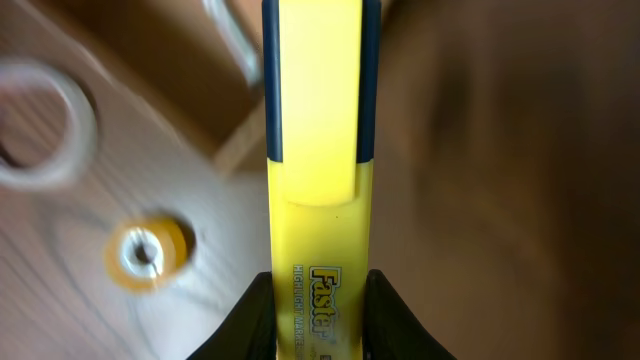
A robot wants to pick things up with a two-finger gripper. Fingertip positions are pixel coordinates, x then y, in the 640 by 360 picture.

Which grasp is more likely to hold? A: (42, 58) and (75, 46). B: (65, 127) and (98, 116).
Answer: B

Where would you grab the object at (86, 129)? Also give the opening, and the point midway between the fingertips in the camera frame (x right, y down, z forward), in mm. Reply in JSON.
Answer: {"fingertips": [[63, 127], [104, 125]], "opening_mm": 33, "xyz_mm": [-183, -40, 252]}

